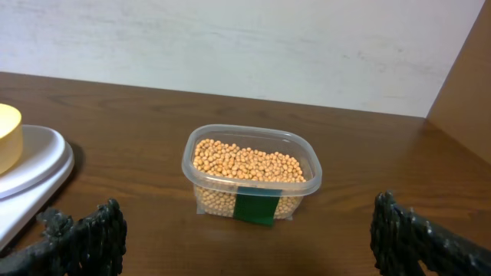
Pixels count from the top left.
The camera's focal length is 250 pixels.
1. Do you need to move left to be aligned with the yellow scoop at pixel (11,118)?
yes
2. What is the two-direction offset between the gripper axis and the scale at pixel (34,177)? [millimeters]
left 229 millimeters, down 82 millimeters
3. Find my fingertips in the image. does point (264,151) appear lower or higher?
higher
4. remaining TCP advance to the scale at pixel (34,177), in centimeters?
15.4 centimeters
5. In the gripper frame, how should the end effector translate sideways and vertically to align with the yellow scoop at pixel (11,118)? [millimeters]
left 258 millimeters, down 24 millimeters
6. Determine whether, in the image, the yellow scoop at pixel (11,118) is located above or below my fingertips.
above
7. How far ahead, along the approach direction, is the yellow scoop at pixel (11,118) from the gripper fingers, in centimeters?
18.3 centimeters
